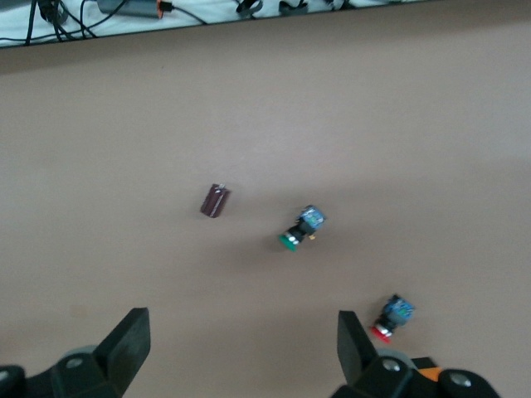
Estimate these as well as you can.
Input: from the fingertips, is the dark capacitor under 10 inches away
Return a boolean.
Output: False
